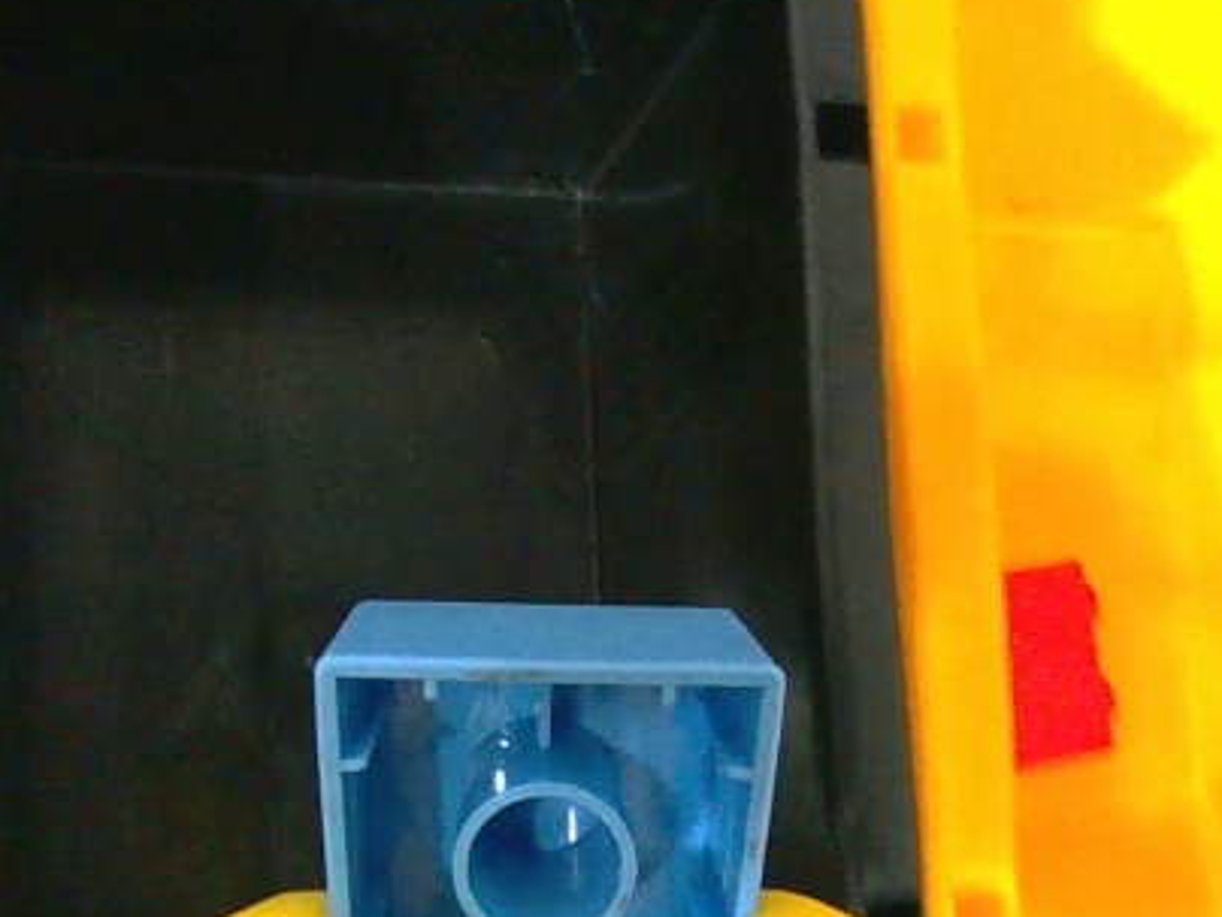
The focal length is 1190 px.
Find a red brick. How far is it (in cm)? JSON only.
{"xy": [1054, 667], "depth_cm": 18.4}
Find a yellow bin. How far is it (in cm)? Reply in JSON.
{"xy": [1135, 276], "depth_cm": 23.2}
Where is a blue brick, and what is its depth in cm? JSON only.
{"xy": [545, 791], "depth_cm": 8.5}
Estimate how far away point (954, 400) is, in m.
0.134
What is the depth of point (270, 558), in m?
0.189
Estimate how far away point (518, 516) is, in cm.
19.9
